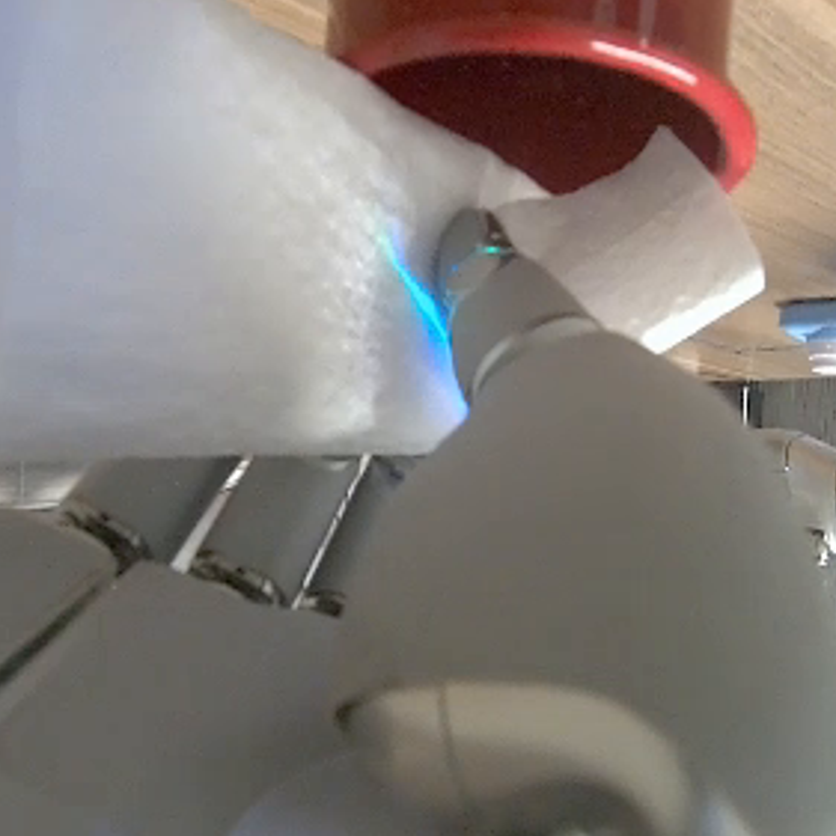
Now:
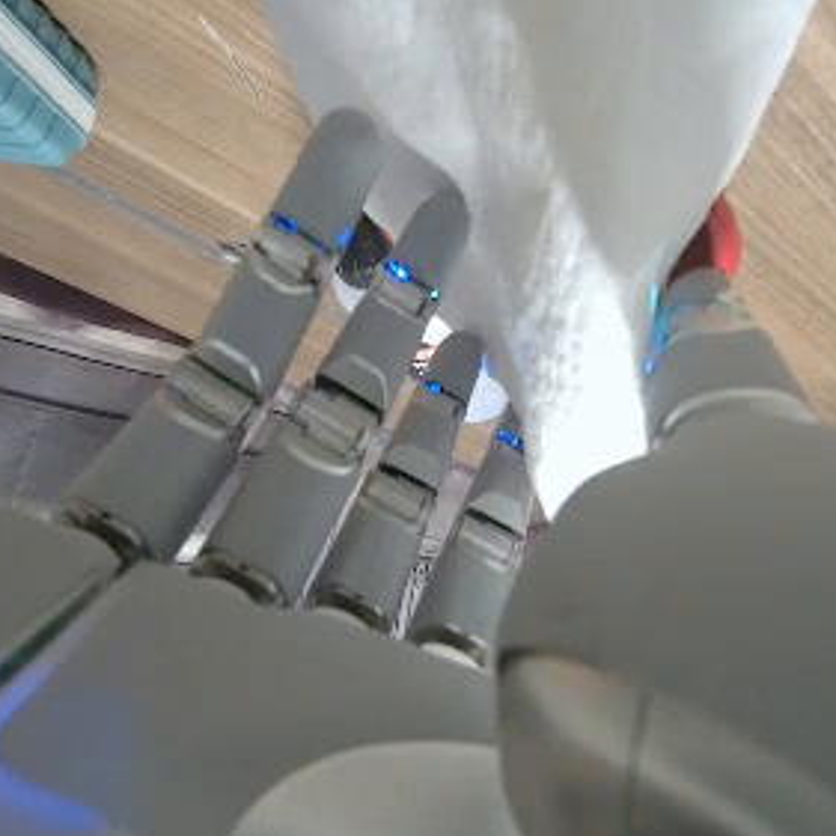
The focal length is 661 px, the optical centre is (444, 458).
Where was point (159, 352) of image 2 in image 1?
hidden
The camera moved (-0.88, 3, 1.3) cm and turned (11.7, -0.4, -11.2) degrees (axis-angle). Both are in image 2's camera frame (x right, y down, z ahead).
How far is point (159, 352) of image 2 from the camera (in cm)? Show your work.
Match in image 1: hidden, so can't triangulate
Depth ≈ 68.4 cm
